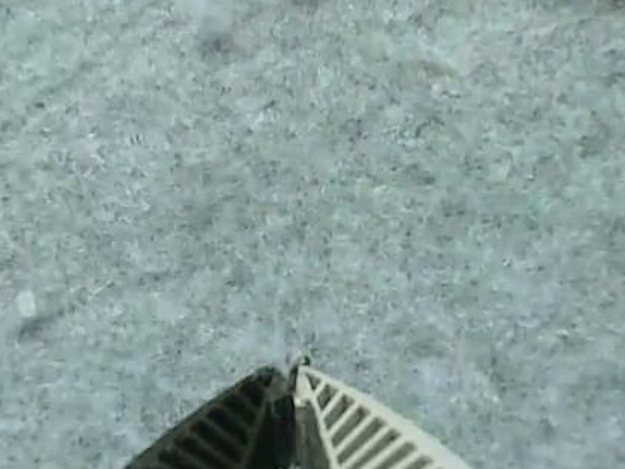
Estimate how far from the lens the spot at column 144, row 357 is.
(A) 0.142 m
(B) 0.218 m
(A)
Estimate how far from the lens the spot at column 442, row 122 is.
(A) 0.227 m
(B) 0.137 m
(B)
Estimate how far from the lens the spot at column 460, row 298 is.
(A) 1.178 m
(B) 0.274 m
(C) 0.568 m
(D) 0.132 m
(D)
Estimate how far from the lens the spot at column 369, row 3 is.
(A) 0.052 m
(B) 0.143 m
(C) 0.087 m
(B)
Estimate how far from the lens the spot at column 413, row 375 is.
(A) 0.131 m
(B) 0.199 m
(A)
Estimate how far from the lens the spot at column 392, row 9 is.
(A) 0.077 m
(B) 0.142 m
(B)
